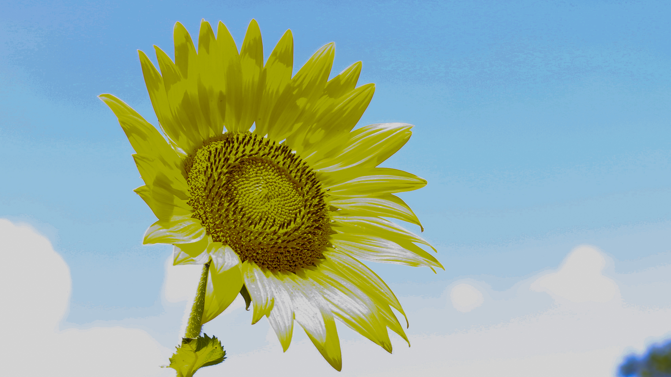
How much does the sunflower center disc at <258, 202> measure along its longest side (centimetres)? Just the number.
8.4
